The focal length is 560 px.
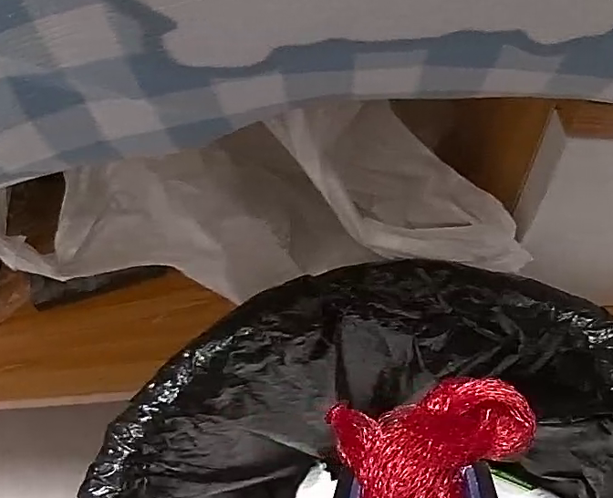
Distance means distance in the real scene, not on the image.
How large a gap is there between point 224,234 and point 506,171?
127 mm

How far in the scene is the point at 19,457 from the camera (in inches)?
17.93

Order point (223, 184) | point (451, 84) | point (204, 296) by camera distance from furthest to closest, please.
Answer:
point (204, 296), point (223, 184), point (451, 84)

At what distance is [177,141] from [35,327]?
10.02 inches

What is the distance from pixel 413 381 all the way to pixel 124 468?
0.140m

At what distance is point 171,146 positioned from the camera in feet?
0.460

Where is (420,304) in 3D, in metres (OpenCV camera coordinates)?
(0.045, 0.022, 0.218)

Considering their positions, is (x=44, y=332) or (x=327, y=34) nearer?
(x=327, y=34)

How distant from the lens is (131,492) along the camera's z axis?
0.646 ft

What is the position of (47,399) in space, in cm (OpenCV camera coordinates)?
(-16.8, 8.6, 32.2)

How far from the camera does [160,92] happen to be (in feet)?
0.377

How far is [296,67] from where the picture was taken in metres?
0.111

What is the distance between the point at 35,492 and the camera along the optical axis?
0.439 m

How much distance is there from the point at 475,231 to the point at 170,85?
0.149m

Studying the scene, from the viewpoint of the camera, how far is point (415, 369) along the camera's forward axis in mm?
252

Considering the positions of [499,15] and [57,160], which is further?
[57,160]

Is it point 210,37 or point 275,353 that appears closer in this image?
point 210,37

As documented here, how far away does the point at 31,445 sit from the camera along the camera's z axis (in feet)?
1.507

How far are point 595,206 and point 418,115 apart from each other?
0.286 ft

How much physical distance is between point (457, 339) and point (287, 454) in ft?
0.397

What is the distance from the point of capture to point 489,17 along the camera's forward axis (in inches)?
3.79

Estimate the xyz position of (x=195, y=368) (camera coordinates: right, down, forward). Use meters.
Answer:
(-0.043, 0.044, 0.209)

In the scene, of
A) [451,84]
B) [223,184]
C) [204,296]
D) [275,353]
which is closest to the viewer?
[451,84]
